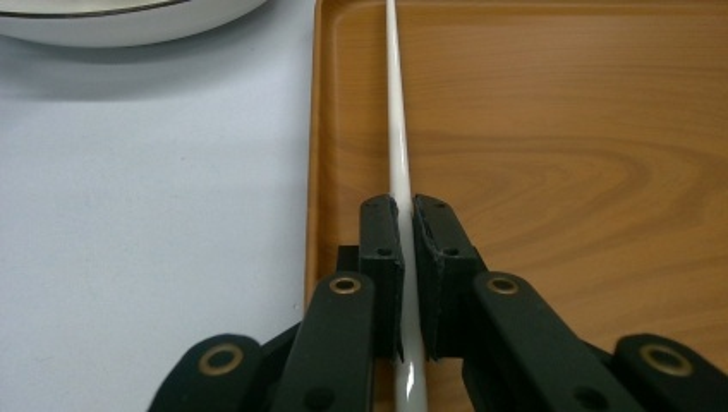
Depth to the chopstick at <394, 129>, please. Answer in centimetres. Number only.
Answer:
13.5
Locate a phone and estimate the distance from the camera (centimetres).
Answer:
Not visible
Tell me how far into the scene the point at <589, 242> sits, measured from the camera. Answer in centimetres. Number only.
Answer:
11.9
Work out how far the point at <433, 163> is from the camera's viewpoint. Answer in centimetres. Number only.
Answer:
13.5
